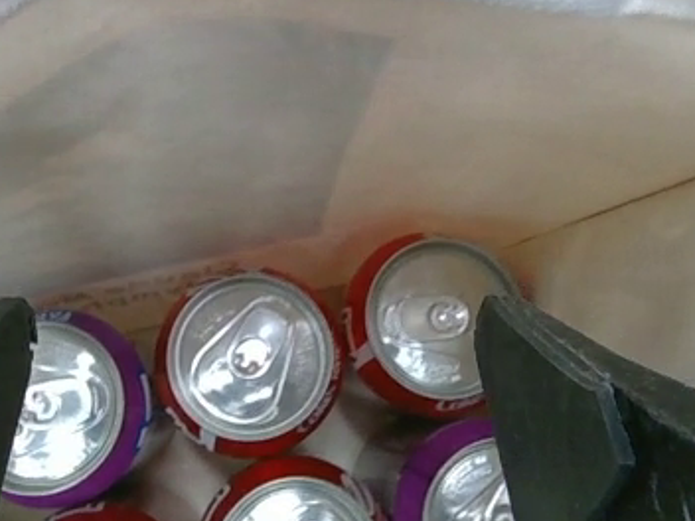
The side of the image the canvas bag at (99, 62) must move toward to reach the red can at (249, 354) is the right.
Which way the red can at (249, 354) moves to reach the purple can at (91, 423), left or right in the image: left.
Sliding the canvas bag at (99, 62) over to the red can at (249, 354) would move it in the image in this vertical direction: down.
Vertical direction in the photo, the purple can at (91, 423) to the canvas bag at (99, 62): up.
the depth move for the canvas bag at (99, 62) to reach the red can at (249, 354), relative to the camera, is farther
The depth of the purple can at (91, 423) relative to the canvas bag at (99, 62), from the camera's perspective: farther.
